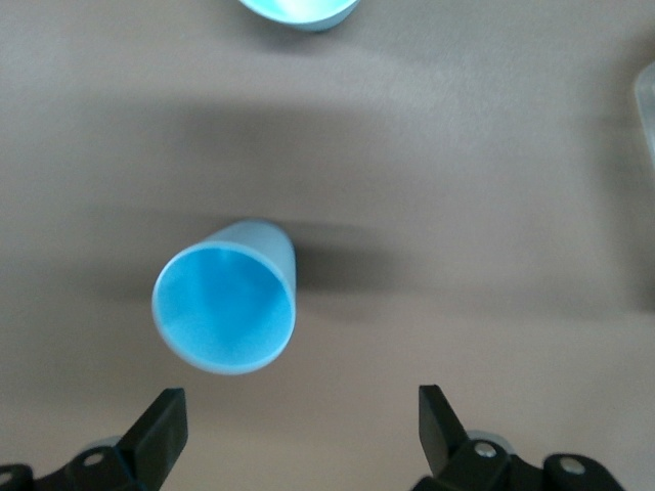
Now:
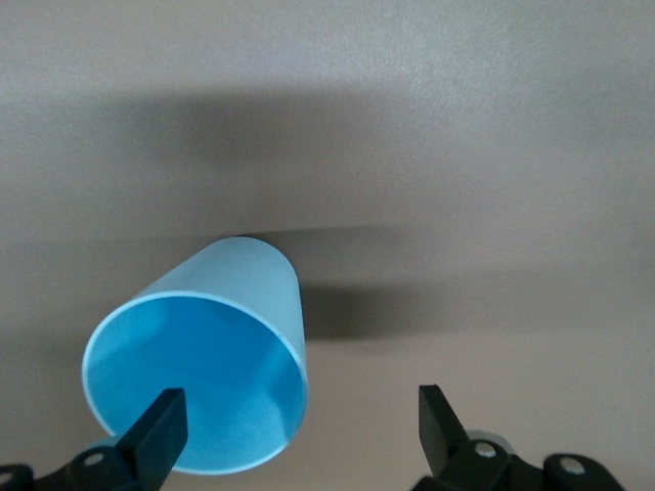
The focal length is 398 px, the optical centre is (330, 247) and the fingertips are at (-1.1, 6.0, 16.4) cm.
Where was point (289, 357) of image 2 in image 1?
[286, 300]
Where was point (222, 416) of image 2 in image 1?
[235, 334]
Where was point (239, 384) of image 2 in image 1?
[248, 317]
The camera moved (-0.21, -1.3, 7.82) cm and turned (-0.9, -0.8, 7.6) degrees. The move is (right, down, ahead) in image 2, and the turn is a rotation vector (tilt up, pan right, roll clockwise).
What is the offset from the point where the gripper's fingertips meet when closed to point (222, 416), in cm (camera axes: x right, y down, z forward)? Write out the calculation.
Same point in image 1: (235, 334)
Lens distortion: small
Without the rotation = (235, 334) rotated by (0.9, 0.8, -7.6) degrees = (253, 339)
Parallax in y = 339 − 416 = -77 px
Pixels from centre = 339 − 247 = 92 px
Depth = (focal length × move down − pixels from centre × move ahead) ÷ parallax = (398 × (-1.3) − 92 × 7.82) ÷ (-77) = (-517.4 − 719.44) ÷ (-77) = -1236.84 ÷ (-77) = 16.1 cm
Right of the camera = (x − centre x) × depth ÷ focal length = (222 − 330) × 16.1 ÷ 398 = -4.4 cm
Down from the camera = (y − centre y) × depth ÷ focal length = (416 − 247) × 16.1 ÷ 398 = 6.8 cm
Offset = (right, down, depth) − fingertips = (-4.4, 6.8, 16.1) − (-1.1, 6.0, 16.4) = (-3.3, 0.8, -0.3) cm
If I closed now, would that point be between the fingertips? maybe
